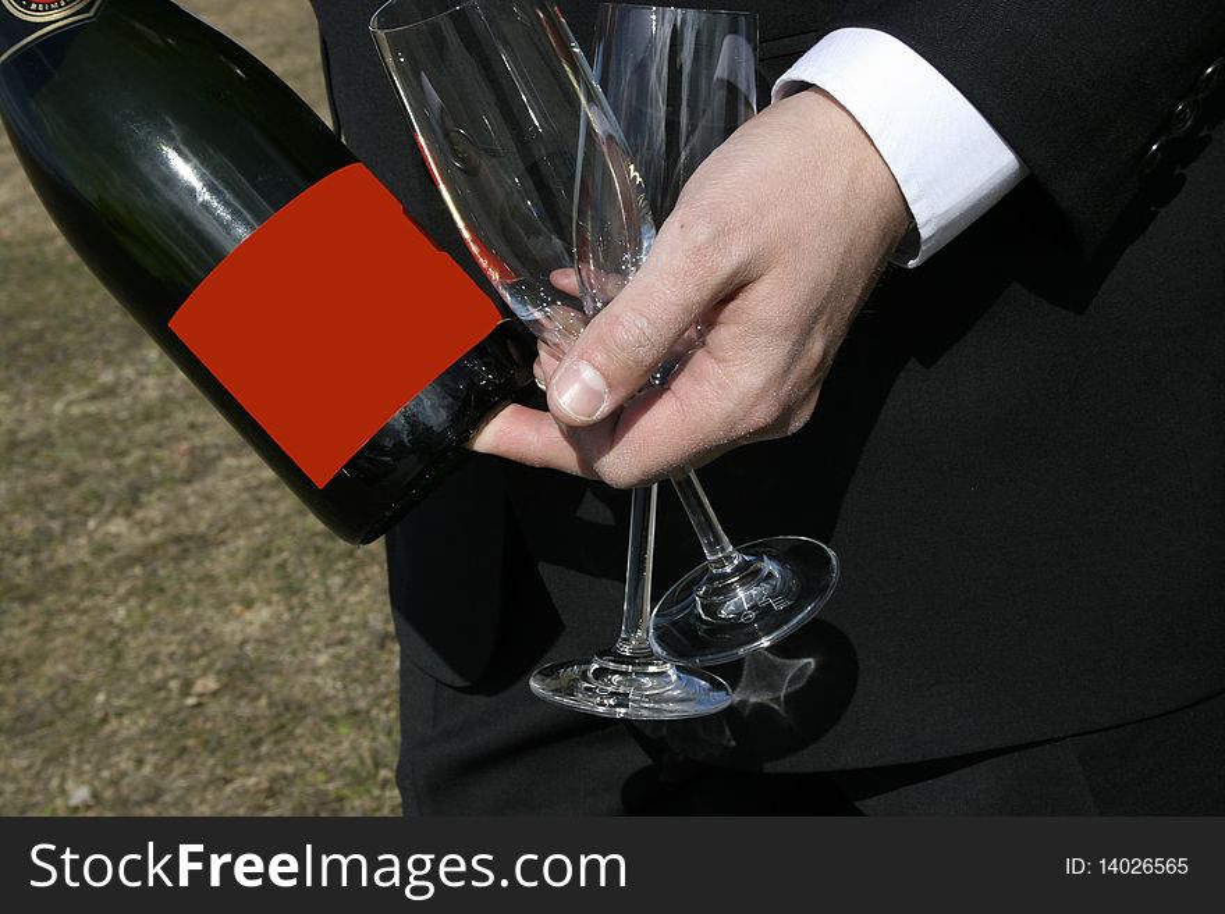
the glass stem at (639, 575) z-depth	74 cm
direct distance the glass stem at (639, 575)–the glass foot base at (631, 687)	4 cm
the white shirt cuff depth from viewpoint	64 cm
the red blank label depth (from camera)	65 cm
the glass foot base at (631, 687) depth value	73 cm
